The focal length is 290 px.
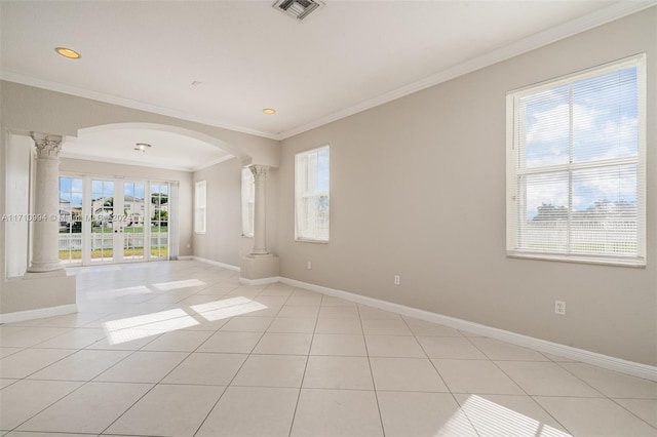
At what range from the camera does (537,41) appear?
2.53m

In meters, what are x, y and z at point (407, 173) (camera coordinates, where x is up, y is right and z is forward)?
(0.55, 0.96, 3.50)

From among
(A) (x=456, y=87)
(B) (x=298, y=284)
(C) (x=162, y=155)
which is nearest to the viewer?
(A) (x=456, y=87)

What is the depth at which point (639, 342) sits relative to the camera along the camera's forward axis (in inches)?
82.4

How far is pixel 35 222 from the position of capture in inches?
135

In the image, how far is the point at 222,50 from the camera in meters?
2.75

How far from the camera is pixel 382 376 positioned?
2.08m

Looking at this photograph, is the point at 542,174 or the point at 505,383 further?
the point at 542,174

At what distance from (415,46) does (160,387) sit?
137 inches

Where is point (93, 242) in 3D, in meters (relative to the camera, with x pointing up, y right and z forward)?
(-0.63, -6.11, 7.43)

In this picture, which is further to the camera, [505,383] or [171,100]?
[171,100]

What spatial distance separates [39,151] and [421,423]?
4848mm

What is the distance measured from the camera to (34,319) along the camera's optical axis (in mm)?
3311

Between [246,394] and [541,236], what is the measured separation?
9.00ft

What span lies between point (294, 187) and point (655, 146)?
4.35m

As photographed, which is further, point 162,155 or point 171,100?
point 162,155

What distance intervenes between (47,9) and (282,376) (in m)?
3.34

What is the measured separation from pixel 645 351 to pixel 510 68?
254cm

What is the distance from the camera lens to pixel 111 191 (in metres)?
7.67

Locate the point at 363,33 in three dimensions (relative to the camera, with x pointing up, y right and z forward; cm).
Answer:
(162, 31, 249)

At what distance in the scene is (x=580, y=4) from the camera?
85.7 inches

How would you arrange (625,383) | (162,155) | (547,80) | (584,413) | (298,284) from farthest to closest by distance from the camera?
1. (162,155)
2. (298,284)
3. (547,80)
4. (625,383)
5. (584,413)

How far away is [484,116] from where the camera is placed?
9.40ft
